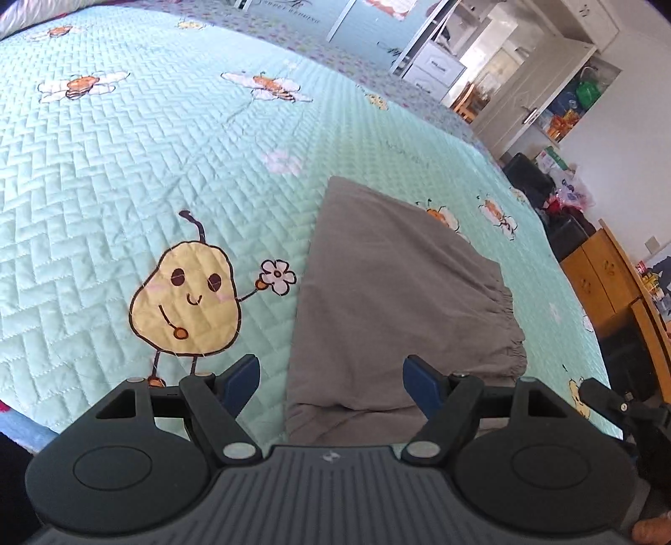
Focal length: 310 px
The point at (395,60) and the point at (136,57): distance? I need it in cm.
roughly 225.0 cm
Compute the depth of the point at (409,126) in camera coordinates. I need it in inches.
roughly 29.4 in
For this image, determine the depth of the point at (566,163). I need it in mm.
roughly 1805 mm
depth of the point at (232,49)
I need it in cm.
roughly 54.8 cm
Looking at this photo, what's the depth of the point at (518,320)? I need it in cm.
roughly 41.6 cm
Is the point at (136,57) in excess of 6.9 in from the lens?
yes
